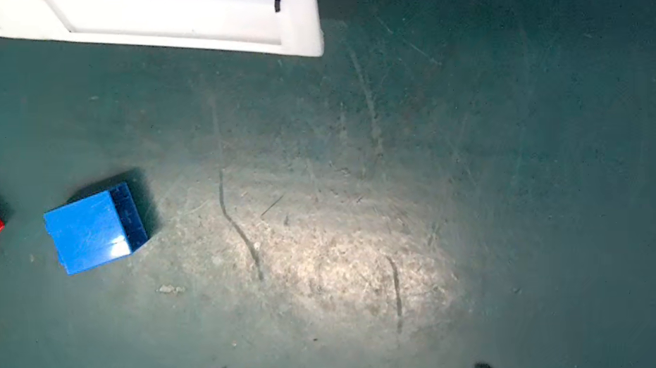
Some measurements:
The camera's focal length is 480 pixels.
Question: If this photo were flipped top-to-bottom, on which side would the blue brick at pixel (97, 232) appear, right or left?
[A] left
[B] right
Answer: A

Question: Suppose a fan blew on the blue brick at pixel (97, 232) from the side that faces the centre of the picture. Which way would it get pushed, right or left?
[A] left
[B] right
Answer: A

